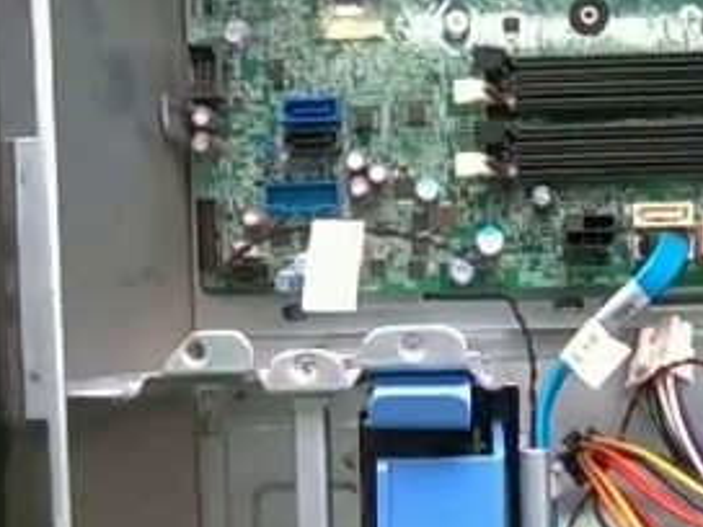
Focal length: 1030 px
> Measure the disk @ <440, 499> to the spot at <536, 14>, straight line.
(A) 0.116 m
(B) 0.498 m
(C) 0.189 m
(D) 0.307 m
C
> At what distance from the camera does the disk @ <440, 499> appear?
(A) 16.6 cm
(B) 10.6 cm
A
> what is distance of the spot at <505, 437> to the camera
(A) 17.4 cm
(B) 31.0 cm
A
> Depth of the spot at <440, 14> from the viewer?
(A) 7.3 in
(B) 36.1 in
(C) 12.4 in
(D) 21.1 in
C
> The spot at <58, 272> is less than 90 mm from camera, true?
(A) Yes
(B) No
B
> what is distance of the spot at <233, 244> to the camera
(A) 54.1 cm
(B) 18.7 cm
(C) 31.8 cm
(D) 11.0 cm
C
